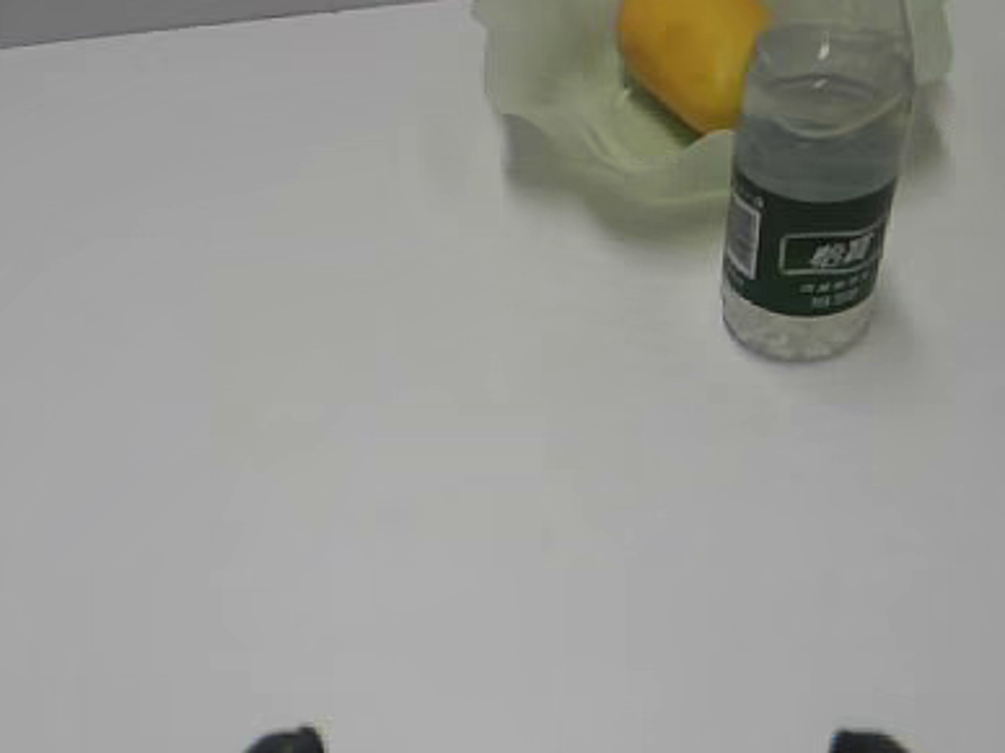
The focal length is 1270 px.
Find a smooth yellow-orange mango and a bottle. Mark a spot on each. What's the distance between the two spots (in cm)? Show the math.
Smooth yellow-orange mango: at (687, 21), depth: about 56.1 cm
Bottle: at (832, 73), depth: about 40.9 cm
Gap in the image plane: about 7.7 cm
Depth gap = 56.1 - 40.9 = 15.2 cm
Distance = sqrt(gap in the image plane^2 + depth gap^2) = sqrt(7.7^2 + 15.2^2) = 17.0 cm
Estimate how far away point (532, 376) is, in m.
0.493
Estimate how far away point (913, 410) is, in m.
0.471
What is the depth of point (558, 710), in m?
0.395
